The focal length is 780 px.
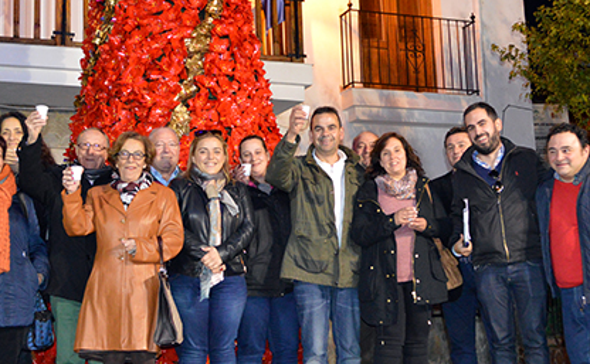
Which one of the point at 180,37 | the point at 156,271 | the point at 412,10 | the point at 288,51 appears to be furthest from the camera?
the point at 412,10

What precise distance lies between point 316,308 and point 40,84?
5195 mm

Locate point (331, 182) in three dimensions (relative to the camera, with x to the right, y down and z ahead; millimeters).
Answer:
(226, 0, 4937)

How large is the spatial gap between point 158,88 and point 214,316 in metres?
1.61

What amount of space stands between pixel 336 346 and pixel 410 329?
46 centimetres

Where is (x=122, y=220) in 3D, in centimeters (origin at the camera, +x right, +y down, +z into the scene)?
(-92, 21, 416)

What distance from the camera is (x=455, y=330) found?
519 centimetres

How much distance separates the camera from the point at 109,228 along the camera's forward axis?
4.15m

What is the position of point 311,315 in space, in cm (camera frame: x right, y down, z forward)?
(10, 80, 471)

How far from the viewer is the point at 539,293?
479 centimetres

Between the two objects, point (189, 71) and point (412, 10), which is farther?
point (412, 10)

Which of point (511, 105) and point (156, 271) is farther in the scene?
point (511, 105)

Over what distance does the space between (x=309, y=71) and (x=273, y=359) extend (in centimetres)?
535

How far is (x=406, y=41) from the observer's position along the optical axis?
38.1 ft

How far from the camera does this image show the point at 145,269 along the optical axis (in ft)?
13.6

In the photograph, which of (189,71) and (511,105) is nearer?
(189,71)

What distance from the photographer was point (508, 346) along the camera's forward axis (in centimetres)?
485

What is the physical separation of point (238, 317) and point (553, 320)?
745cm

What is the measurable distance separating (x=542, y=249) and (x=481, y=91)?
7.20 metres

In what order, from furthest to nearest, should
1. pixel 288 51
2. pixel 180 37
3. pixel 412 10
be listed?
pixel 412 10 → pixel 288 51 → pixel 180 37

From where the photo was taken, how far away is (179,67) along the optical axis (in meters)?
5.21

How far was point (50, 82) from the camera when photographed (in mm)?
8605

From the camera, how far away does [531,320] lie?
4.75m
